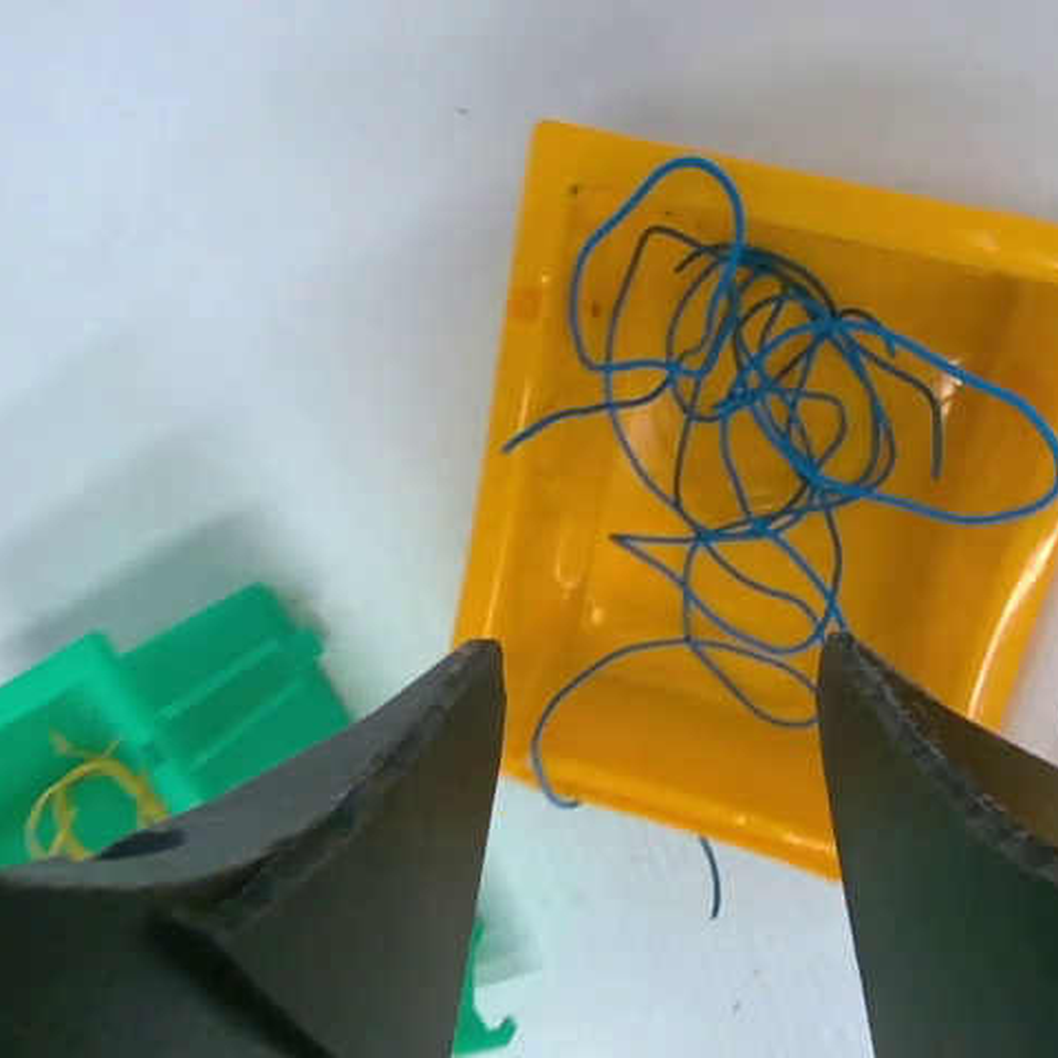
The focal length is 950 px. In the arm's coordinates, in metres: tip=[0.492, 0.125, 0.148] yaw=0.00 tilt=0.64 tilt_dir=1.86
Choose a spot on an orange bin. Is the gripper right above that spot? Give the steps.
Orange bin: pixel (708, 783)
Spot straight below the gripper: (745, 472)
Gap right in the picture ≈ -0.004 m
Gap up in the picture ≈ -0.081 m
Picture right, in the arm's axes = (cos(yaw), sin(yaw)) = (cos(0.00), sin(0.00)) = (1.000, 0.000)
Picture up, in the arm's axes = (-sin(yaw), cos(yaw)) = (0.000, 1.000)
Move = gap right × picture right + gap up × picture up = -0.004 × (1.000, 0.000) + (-0.081) × (0.000, 1.000) = (-0.004, -0.081) m
New position = tip + move = (0.492, 0.125) + (-0.004, -0.081) = (0.488, 0.044) m
Length of the move = √((-0.004)² + (-0.081)²) = 0.081 m
Lined up (within 0.02 m)? 0.081 ≥ 0.02, so no
